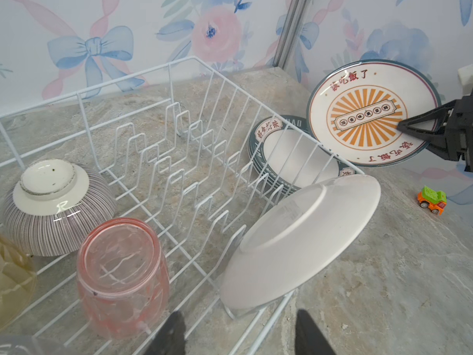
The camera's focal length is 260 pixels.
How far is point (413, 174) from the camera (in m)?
0.616
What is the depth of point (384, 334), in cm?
33.6
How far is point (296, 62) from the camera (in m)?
0.774
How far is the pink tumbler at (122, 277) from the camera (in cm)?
22.6
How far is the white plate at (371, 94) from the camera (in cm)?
44.3
